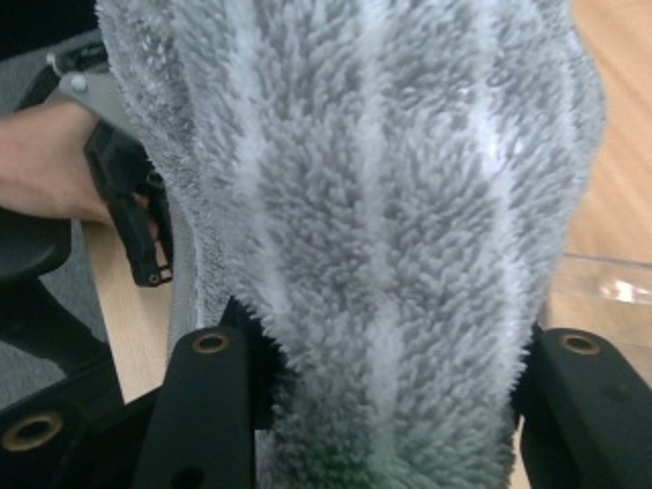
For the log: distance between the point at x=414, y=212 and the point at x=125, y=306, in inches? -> 11.4 in
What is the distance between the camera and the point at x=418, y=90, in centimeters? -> 6.5 cm
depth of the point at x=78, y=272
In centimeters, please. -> 99.5 cm
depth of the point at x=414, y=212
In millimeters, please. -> 67 mm
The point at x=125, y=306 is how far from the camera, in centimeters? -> 30.8 cm
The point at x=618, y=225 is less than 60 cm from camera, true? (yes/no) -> Yes
